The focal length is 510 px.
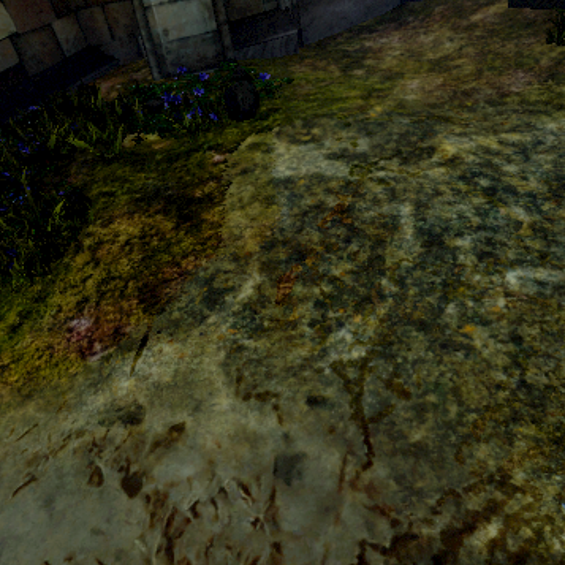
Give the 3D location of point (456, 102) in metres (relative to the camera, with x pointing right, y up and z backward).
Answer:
(1.59, 1.69, -4.88)

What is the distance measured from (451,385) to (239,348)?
1.15 m

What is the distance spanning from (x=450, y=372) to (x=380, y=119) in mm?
2737

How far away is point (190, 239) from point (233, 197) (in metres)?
0.55

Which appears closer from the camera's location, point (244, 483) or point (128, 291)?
point (244, 483)

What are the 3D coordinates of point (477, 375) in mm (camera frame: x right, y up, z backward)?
(959, -466, -2668)

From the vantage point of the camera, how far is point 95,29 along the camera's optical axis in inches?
248

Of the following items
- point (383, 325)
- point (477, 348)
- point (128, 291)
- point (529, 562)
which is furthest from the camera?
point (128, 291)

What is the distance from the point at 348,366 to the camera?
2794 mm

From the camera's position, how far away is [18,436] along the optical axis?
2729 mm

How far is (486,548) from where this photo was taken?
211cm

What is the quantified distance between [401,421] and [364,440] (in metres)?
0.20

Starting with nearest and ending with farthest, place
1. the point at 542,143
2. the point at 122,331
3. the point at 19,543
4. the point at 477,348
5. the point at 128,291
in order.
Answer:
the point at 19,543, the point at 477,348, the point at 122,331, the point at 128,291, the point at 542,143

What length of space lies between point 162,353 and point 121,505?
35.1 inches

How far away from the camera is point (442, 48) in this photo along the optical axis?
19.3ft

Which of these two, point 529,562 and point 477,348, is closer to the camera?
point 529,562

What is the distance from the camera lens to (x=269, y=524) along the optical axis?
7.46ft

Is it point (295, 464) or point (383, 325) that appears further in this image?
point (383, 325)

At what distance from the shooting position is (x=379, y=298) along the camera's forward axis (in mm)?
3098

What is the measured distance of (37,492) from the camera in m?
2.49

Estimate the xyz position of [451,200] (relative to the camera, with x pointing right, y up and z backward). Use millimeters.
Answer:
(1155, 576, -3655)

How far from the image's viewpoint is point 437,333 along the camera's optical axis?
9.43 ft

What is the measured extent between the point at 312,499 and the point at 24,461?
1547 mm
